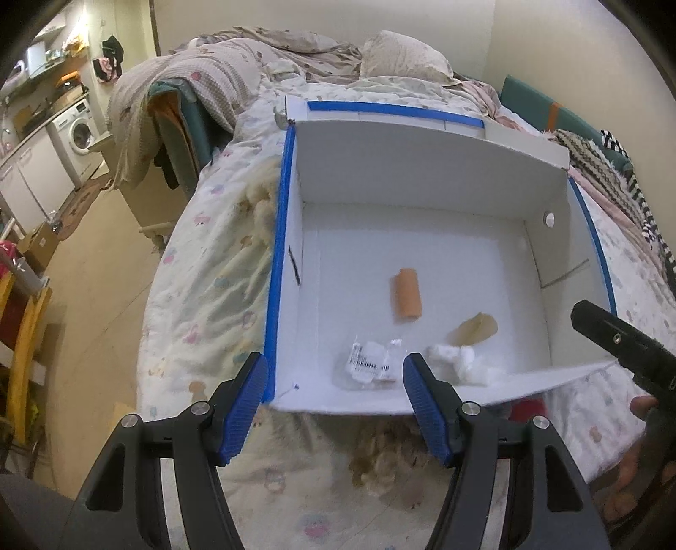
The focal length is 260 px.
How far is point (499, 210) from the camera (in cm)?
29.5
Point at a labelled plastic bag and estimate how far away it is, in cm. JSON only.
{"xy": [369, 364], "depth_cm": 23.4}
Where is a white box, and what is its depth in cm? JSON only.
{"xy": [422, 169], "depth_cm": 24.6}
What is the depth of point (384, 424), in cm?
19.7
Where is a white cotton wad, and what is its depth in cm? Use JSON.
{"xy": [460, 364], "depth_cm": 22.6}
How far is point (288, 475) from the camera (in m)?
0.18
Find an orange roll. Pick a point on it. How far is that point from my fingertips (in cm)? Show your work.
Where the fingertips would meet: at (334, 355), depth ≈ 13.1 cm
Orange roll: at (407, 298), depth ≈ 25.8 cm
Forward = object depth - fingertip depth = 25.8 - 13.1 = 12.7 cm
Right of the fingertips ≈ 7.4 cm
Down from the fingertips ≈ -2.4 cm
Total distance = √(forward² + right² + down²) = √(12.7² + 7.4² + (-2.4)²) = 14.9 cm
